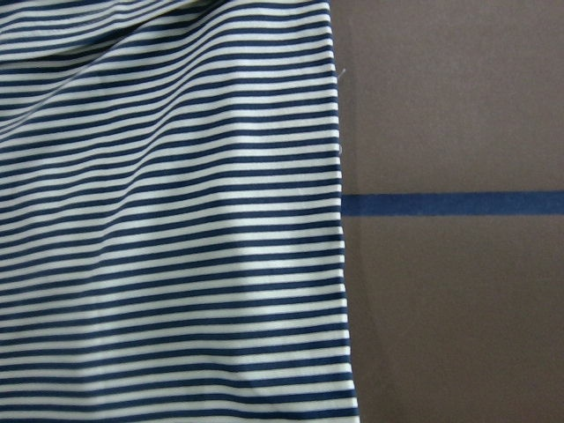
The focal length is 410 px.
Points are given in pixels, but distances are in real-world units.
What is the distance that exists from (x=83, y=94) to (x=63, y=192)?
53 mm

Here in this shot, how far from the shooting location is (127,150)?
0.694 feet

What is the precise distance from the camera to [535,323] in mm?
162

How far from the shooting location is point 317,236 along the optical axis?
0.181 meters

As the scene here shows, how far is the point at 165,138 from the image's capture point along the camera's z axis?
20.3cm

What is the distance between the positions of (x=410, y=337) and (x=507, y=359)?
0.124 ft

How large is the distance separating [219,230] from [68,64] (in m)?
0.131

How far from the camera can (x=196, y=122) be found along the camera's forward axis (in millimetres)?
199

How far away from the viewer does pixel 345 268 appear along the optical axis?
17.9 cm

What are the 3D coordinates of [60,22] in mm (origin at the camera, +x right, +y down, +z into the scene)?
(-124, -104, 226)

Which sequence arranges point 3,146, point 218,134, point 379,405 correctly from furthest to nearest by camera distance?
point 3,146 → point 218,134 → point 379,405

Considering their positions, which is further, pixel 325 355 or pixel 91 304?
pixel 91 304

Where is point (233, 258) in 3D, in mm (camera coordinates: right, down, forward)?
(-22, 22, 183)

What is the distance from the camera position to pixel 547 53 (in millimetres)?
178

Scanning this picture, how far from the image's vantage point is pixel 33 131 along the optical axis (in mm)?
217

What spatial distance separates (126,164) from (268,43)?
0.094 metres

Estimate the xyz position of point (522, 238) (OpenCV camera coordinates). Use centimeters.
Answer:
(9.8, 1.2, 16.8)

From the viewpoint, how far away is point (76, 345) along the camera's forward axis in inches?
7.67

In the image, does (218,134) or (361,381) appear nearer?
(361,381)

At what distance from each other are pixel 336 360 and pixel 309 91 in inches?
4.77

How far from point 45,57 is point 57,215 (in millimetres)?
89

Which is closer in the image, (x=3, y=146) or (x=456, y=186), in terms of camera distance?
(x=456, y=186)

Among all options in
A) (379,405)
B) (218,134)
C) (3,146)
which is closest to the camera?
(379,405)
